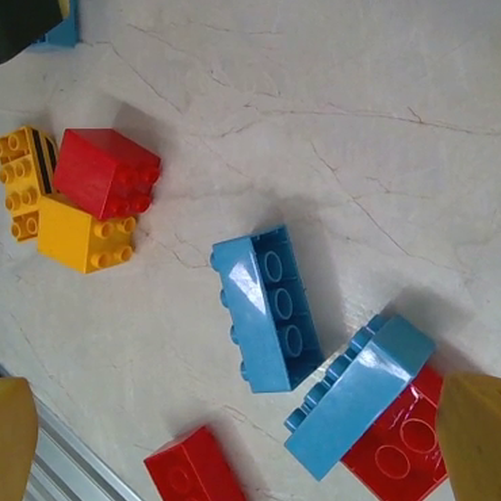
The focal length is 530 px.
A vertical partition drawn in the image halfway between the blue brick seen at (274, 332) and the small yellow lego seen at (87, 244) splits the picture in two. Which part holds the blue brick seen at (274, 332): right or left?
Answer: right
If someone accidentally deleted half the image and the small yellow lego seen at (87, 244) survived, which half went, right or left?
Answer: right
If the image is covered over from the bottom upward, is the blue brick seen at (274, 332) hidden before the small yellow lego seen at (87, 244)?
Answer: yes
